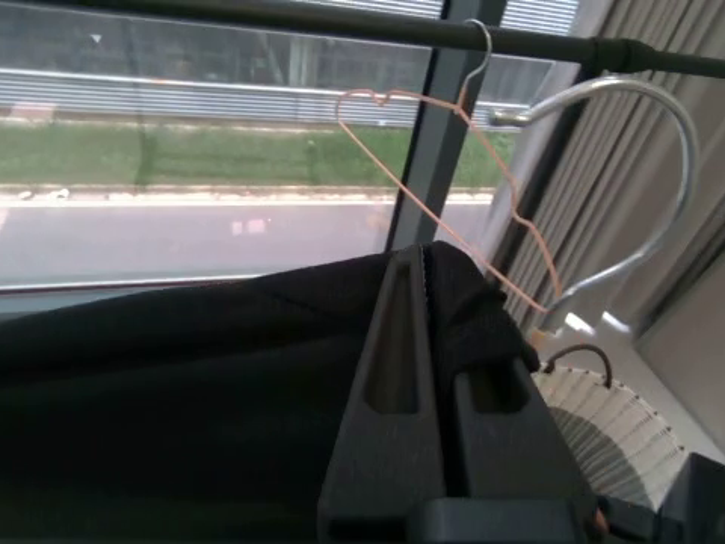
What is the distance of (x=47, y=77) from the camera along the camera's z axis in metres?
1.156

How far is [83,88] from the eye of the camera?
3.899 ft

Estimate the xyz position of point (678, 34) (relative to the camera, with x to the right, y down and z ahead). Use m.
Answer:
(0.754, -0.568, 1.151)

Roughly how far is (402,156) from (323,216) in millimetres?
315

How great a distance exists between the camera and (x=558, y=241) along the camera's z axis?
4.865ft

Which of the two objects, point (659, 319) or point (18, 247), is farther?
point (659, 319)

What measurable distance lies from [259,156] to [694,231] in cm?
147.9

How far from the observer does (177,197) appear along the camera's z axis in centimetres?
143.6

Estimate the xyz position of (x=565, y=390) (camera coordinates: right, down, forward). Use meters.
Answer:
(0.469, 0.275, 1.130)

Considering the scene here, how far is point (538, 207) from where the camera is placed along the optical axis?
140.3 cm

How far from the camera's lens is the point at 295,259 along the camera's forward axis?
65.67 inches

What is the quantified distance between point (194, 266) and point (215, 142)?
44.5 centimetres

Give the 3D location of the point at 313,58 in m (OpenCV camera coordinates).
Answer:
(-0.126, -0.542, 1.265)

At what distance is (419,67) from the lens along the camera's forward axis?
1357mm

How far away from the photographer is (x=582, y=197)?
4.602 ft

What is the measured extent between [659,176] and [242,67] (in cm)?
124.1

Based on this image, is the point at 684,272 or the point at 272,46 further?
the point at 684,272

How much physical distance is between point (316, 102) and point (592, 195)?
83.3cm

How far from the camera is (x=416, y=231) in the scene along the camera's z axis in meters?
1.549

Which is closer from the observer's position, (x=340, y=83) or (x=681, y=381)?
(x=340, y=83)

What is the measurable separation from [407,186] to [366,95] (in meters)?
0.354
